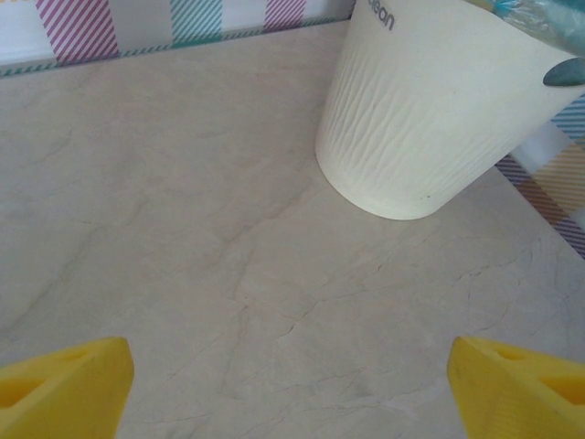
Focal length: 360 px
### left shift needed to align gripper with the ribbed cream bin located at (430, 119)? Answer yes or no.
No.

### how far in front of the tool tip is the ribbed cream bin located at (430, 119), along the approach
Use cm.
28.3 cm.

